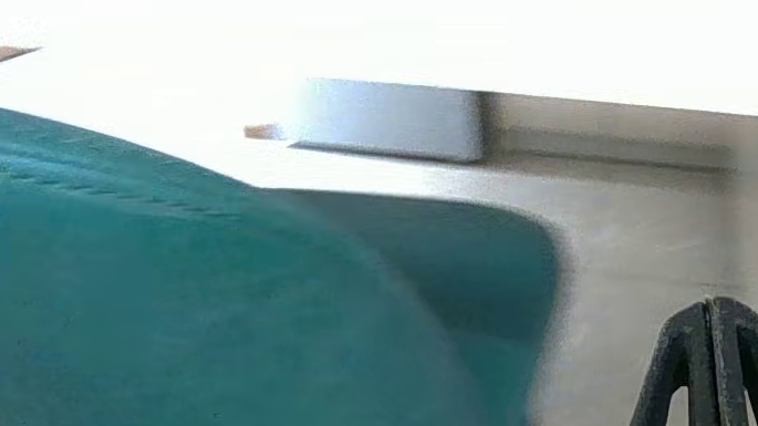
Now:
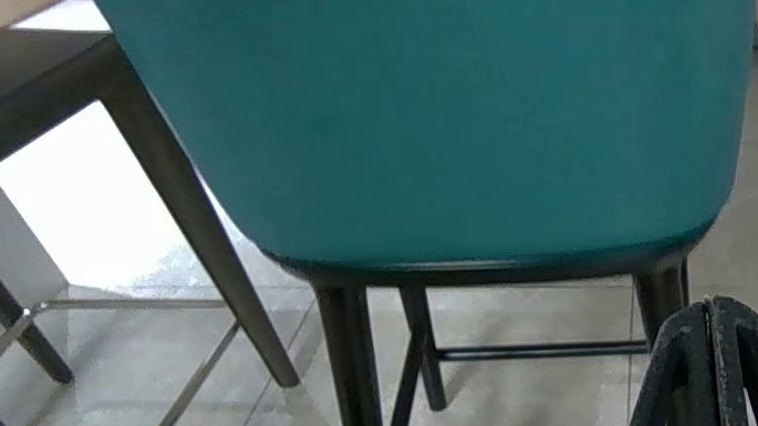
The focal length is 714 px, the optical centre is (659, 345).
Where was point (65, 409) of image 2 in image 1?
out of view
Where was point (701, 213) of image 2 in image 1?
out of view
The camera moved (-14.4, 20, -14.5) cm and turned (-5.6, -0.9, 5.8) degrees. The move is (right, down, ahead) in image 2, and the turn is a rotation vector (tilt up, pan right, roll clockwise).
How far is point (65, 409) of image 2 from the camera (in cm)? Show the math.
Same point in image 1: out of view, so can't triangulate
Depth by eye ~ 114.1 cm
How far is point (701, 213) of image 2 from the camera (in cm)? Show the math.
Same point in image 1: out of view, so can't triangulate
Depth by eye ~ 52.0 cm
